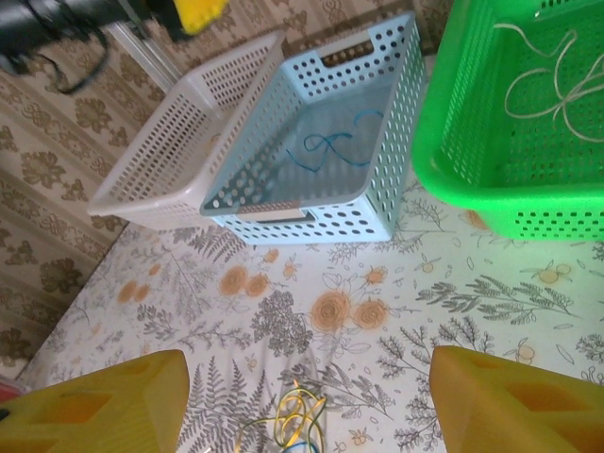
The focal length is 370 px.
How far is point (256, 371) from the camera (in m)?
0.350
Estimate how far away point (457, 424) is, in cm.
8.0
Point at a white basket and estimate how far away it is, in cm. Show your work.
Position in the image: (156, 186)
Endpoints: (139, 224), (273, 32)
Span in the image = √((273 − 139)² + (224 − 32)²) = 234 px
Physical span ≈ 36.8 cm
Distance = focal length × physical span ÷ span in the image = 370 × 36.8 ÷ 234 = 58.2 cm
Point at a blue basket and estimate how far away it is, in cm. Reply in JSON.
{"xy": [313, 172], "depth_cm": 48.4}
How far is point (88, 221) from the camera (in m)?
0.712
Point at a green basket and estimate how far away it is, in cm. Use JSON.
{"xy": [531, 178], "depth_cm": 31.5}
